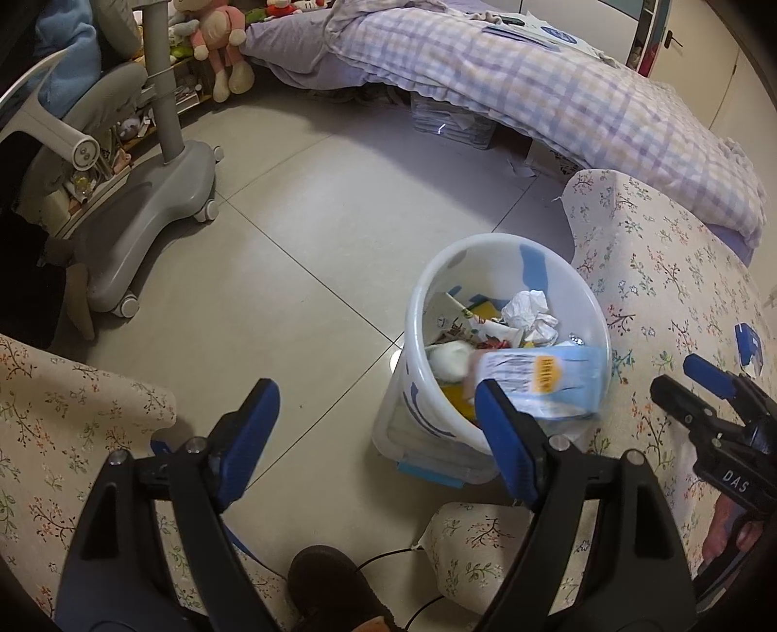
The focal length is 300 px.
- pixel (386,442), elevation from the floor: 4.9 inches
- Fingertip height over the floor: 14.3 inches
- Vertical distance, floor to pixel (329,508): 0.0 inches
